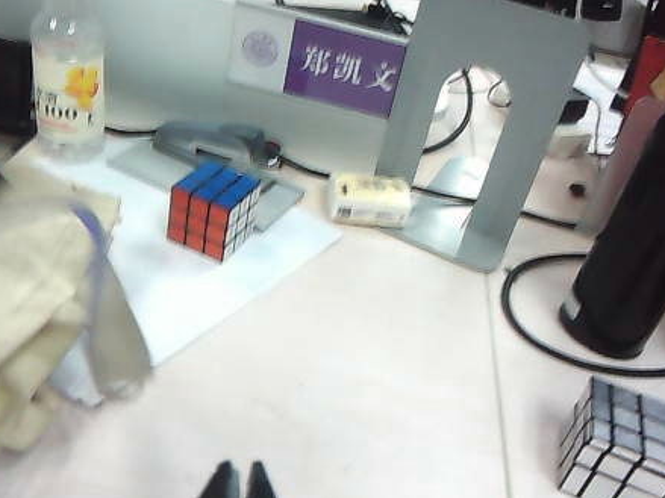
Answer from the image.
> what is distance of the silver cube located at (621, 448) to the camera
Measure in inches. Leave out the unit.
17.7
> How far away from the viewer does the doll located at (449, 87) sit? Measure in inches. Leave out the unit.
No doll in view
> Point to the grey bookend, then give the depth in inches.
(491, 99), 40.6 in
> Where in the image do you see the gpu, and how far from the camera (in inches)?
Not found
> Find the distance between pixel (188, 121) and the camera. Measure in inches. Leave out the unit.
28.3
